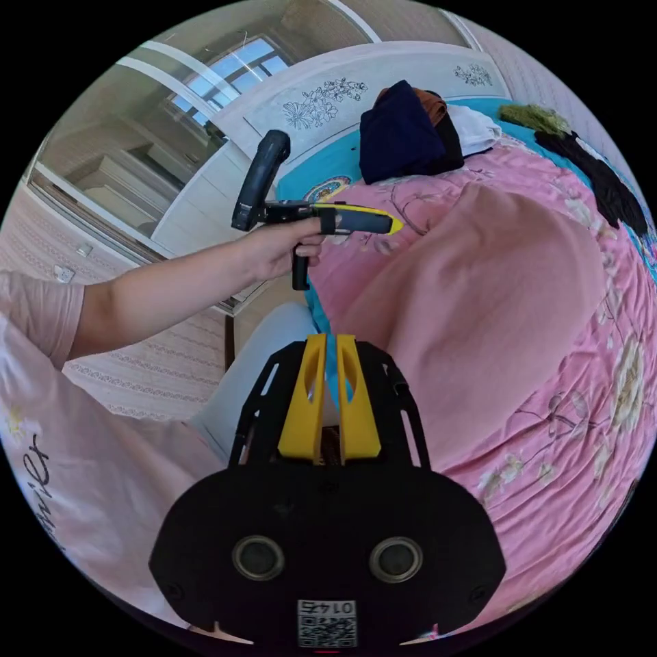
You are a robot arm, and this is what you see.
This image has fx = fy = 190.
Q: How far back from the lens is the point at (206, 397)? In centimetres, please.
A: About 95.6 centimetres.
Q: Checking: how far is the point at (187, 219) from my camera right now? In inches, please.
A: It's roughly 29.7 inches from the lens.
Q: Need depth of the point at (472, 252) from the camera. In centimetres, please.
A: Somewhere near 20.4 centimetres.
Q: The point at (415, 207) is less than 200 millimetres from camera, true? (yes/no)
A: no
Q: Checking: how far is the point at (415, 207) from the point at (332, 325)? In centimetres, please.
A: That's roughly 26.2 centimetres.
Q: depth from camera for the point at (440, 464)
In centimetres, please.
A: Its depth is about 15.3 centimetres.
